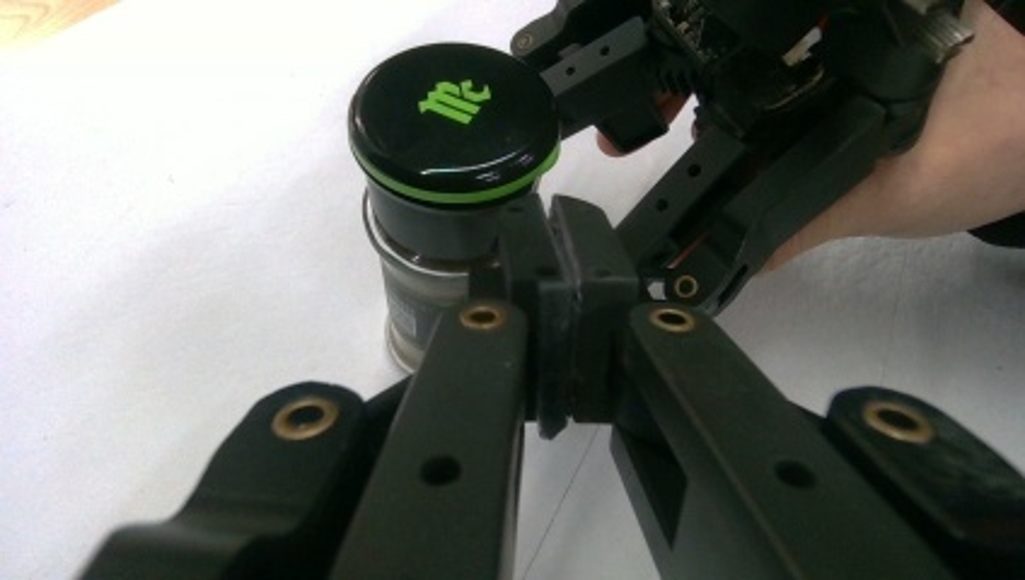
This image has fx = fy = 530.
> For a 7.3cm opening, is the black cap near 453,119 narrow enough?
yes
